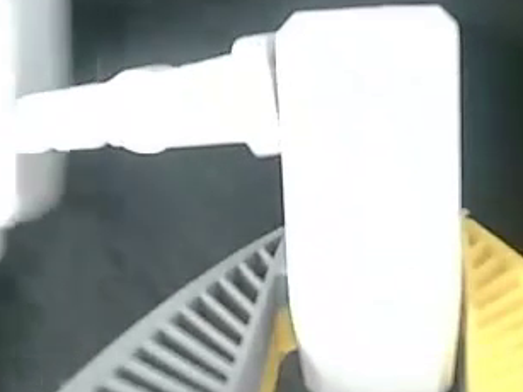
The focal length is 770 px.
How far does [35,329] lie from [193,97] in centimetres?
6.0

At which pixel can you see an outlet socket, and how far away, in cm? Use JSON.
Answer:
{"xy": [370, 159], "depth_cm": 8.9}

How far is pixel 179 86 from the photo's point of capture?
95 millimetres

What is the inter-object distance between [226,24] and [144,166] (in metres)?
0.026

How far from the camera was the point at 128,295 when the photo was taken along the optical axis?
13.0cm

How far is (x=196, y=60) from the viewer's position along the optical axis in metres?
0.118

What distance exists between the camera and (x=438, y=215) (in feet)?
0.296

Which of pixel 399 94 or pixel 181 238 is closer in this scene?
pixel 399 94

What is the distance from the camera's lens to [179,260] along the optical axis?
0.415 ft

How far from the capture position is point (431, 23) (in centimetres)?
8.3

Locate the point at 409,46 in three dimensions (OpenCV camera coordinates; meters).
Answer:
(0.016, -0.017, 0.084)

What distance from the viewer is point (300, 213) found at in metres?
0.094

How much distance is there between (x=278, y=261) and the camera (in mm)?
117

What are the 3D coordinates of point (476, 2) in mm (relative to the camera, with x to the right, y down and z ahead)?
(31, -28, 108)

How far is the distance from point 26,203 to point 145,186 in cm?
1.7

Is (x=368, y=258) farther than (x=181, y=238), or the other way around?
(x=181, y=238)

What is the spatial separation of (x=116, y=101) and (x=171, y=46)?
2.3 cm
